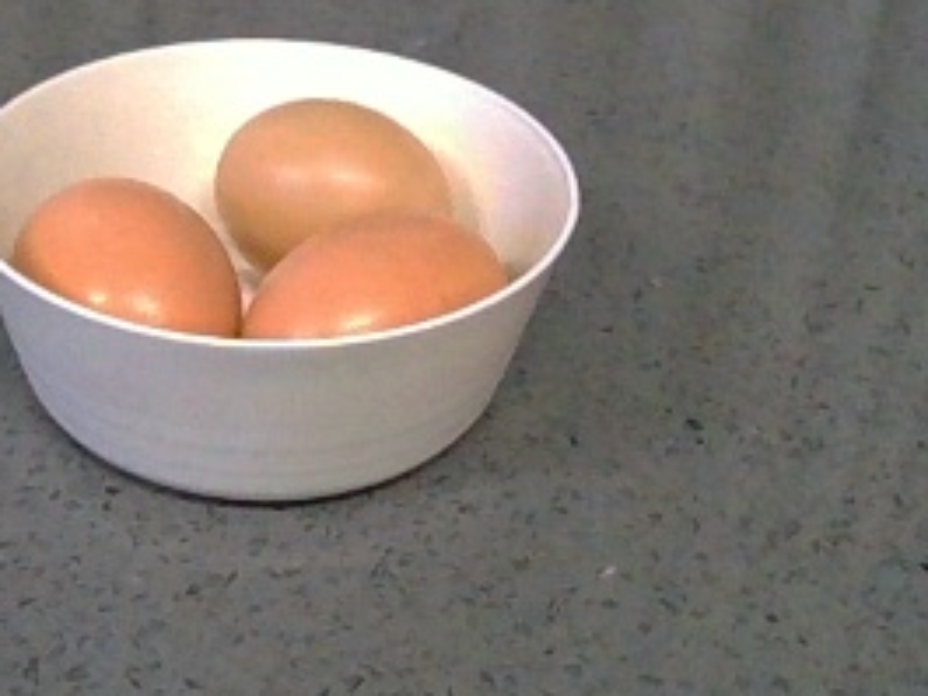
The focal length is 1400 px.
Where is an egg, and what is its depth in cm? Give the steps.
Pixel: (124, 250)
Edges: (31, 216), (241, 286)
Span in the image = sqrt((241 - 31)^2 + (286 - 216)^2) = 221 px
True span: about 4.2 cm
Distance from the camera = focal length * true span / span in the image = 1400 * 4.2 / 221 = 26.6 cm
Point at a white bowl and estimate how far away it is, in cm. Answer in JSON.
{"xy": [215, 417], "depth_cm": 23.3}
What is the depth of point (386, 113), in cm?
31.0
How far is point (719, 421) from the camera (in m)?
0.28
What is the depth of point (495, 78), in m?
0.42
